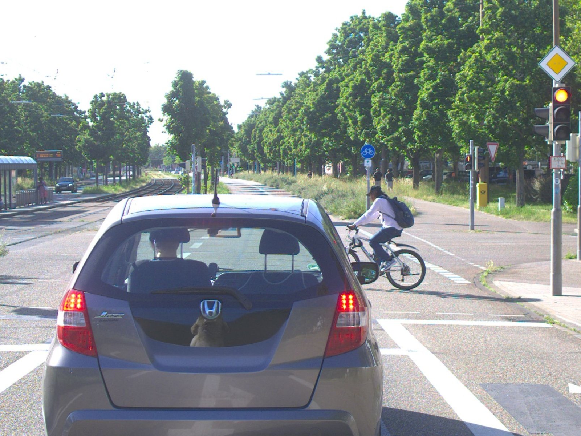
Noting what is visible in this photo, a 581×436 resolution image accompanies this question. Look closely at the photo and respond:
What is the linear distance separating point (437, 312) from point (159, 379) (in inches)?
448

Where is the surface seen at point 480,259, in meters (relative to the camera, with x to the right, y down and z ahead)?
(4.40, 0.96, 28.75)

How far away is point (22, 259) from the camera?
2790 cm

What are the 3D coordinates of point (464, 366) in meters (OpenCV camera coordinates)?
(1.62, 1.37, 11.58)

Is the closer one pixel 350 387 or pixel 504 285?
pixel 350 387

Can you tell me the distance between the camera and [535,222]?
4823cm

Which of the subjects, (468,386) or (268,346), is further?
(468,386)

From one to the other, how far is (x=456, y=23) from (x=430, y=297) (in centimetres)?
4951

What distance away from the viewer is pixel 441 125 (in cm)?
6592

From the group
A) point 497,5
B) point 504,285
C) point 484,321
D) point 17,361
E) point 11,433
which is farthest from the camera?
point 497,5

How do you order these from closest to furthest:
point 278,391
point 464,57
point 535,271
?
1. point 278,391
2. point 535,271
3. point 464,57

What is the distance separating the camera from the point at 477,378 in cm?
1065

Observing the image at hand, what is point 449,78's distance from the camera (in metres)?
65.7

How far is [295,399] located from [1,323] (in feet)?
31.6

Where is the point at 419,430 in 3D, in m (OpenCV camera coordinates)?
(0.85, 1.39, 8.23)

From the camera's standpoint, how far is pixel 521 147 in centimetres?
5503

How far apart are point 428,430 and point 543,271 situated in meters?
16.8

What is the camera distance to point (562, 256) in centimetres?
2992

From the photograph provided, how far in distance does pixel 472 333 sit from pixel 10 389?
247 inches

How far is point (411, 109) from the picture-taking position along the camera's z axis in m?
76.5

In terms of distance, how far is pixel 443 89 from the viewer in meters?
65.3

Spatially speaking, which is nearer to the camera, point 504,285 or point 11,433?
point 11,433

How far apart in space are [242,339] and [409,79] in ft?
231
